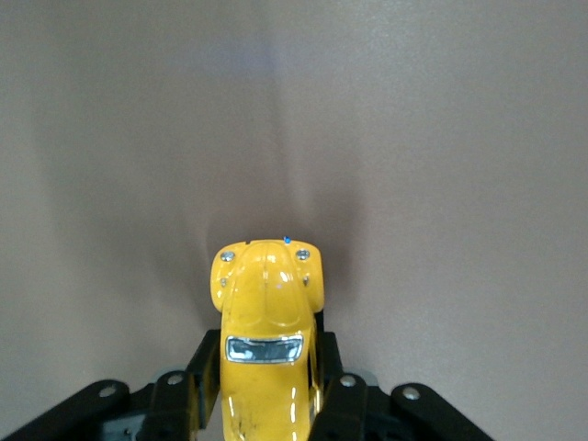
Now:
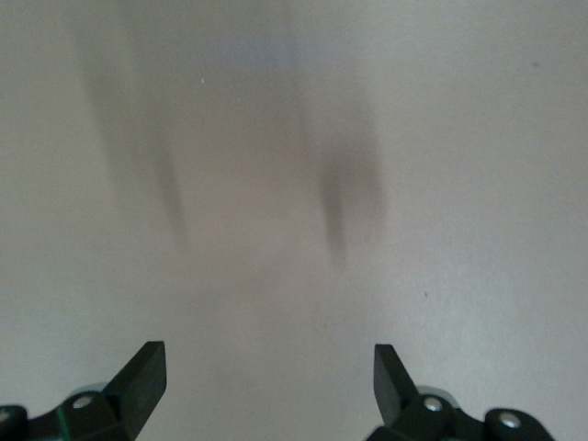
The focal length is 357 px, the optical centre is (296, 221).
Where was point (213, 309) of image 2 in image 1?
out of view
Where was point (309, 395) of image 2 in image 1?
out of view
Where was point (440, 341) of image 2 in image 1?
out of view
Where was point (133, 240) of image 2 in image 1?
out of view
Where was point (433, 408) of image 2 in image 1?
on the gripper
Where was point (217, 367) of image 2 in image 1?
out of view
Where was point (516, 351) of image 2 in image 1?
out of view
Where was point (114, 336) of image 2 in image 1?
out of view
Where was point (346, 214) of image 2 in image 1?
out of view
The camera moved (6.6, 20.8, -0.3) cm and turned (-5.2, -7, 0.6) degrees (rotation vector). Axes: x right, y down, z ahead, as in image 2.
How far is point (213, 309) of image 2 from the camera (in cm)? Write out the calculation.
Same point in image 1: out of view, so can't triangulate
Estimated depth ≈ 22.7 cm
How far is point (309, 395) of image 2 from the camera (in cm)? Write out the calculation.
Same point in image 1: out of view, so can't triangulate
Estimated depth ≈ 23.1 cm
